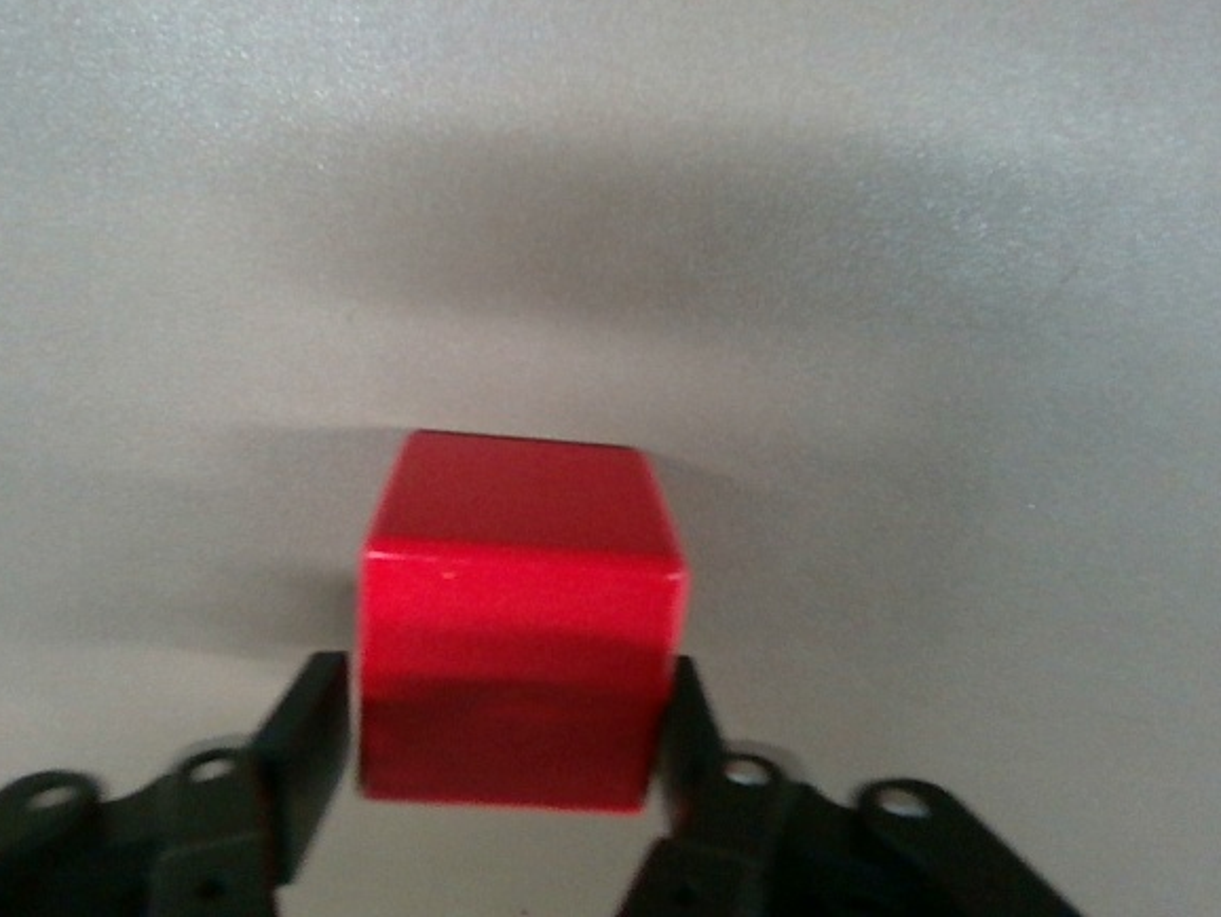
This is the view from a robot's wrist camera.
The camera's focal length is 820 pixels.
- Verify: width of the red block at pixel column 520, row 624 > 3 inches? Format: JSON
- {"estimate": false}
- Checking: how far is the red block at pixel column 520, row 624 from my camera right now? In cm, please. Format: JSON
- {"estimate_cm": 12.5}
